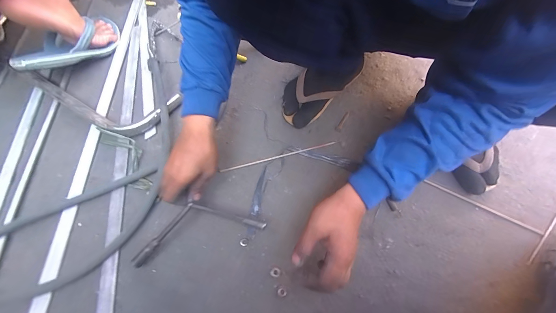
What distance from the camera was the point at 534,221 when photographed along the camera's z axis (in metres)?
0.43

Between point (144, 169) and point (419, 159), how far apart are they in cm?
46.3

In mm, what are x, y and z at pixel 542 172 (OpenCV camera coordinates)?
(529, 33, 479)

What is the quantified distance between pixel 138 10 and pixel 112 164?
18.60 inches

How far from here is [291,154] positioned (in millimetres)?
484

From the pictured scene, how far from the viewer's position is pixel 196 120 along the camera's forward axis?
35.5 cm

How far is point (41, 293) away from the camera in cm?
36.6

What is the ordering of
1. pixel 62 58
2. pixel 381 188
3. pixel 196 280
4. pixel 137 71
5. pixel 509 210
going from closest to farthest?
1. pixel 381 188
2. pixel 196 280
3. pixel 509 210
4. pixel 62 58
5. pixel 137 71

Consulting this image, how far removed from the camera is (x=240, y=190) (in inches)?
18.03

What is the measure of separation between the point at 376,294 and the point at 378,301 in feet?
0.04

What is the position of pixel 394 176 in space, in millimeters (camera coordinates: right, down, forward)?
(148, 25, 303)

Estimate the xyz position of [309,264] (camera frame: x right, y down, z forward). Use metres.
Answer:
(0.040, 0.140, 0.310)

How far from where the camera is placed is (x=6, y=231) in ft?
1.29

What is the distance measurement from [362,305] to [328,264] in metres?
0.15

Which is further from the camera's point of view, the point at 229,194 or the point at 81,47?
the point at 81,47

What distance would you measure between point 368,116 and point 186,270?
470mm

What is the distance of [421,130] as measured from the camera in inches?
11.74

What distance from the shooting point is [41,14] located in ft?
1.47

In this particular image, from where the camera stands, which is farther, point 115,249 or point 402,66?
point 402,66

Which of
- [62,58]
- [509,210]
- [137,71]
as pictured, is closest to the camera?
[509,210]

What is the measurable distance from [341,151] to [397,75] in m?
0.26

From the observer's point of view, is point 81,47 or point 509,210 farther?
point 81,47

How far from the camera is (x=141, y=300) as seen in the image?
1.219 feet
